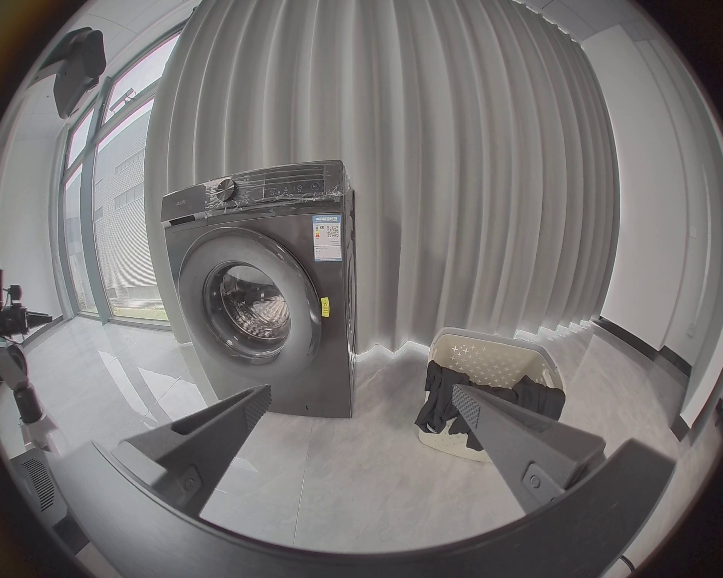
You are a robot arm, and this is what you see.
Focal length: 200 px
Prompt: how far is the spot at pixel [360, 150] from the spot at pixel [197, 247] in real life
Tell me briefly.
Response: Roughly 72.0cm.

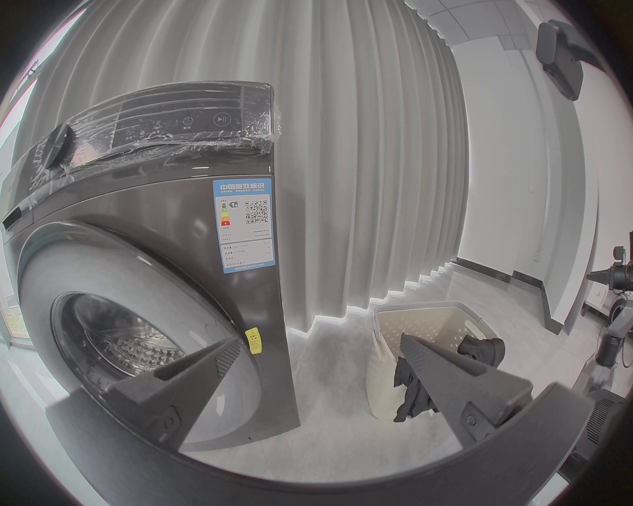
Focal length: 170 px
Prompt: how far is the spot at pixel [316, 245] from the spot at pixel [224, 188] in real life
Tell me briefly.
Response: Roughly 67.5cm.

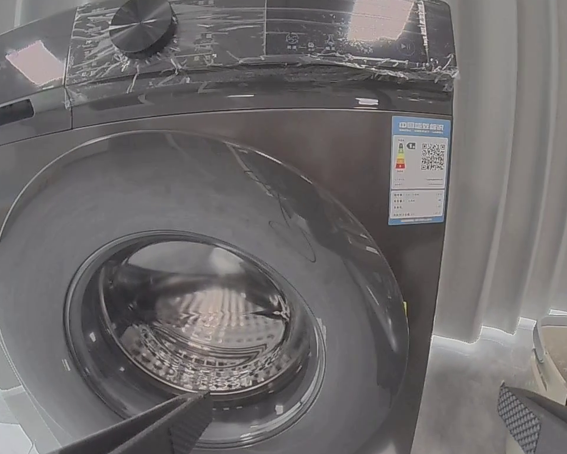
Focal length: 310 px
Prompt: how far is the spot at pixel [203, 32] from the spot at pixel [552, 52] in real life
Tell me briefly.
Response: Roughly 99.5cm.

